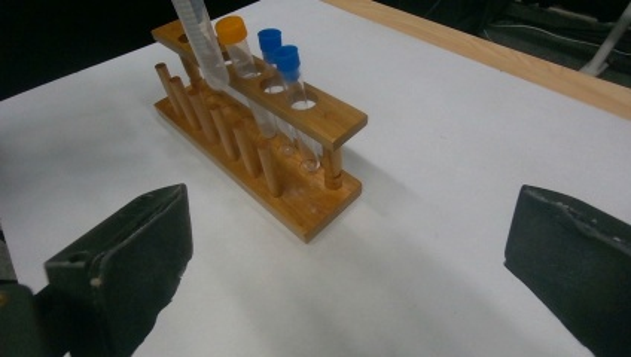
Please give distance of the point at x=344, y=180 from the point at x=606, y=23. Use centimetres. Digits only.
210.7
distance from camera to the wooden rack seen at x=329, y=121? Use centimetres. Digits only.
21.2
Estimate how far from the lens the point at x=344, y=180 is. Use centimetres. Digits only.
27.0
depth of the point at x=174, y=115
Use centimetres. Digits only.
34.0
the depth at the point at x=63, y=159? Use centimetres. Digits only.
32.6
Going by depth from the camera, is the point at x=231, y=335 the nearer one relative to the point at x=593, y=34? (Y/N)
Y.
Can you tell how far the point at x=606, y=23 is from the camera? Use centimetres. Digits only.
160.9
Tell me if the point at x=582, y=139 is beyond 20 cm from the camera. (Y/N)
Y.
